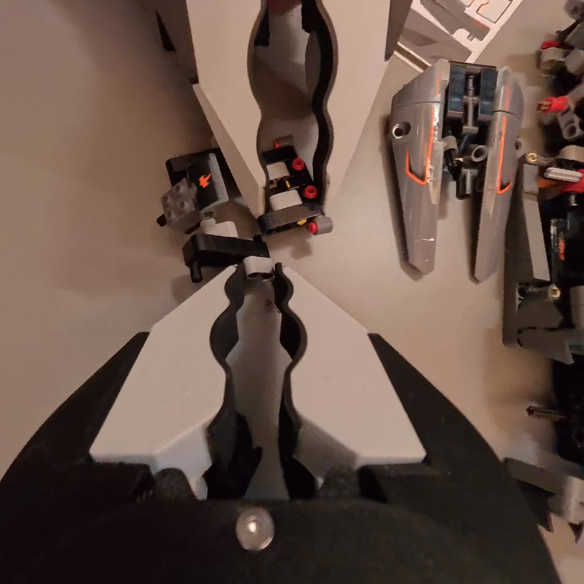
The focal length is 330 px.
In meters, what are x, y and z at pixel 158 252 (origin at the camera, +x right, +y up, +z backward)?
(-0.067, 0.019, -0.158)

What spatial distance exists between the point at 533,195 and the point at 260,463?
191 mm

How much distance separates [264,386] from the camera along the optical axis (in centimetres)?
15.4

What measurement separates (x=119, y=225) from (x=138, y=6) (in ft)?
0.431

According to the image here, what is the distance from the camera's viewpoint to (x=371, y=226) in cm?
18.0

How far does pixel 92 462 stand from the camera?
0.058 meters

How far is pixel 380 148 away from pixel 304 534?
0.616 ft

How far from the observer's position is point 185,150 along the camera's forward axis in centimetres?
17.1

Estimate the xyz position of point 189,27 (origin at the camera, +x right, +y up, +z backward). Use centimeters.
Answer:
(-3.5, 8.8, -10.9)

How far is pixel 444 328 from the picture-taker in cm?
17.5

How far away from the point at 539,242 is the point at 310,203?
0.374ft

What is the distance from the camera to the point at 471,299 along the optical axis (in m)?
0.180

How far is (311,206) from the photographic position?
15.6cm

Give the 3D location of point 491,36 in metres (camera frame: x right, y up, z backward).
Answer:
(0.118, 0.153, -0.217)

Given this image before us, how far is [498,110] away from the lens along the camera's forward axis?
182mm

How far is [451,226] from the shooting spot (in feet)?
0.613

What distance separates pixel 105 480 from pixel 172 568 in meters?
0.021
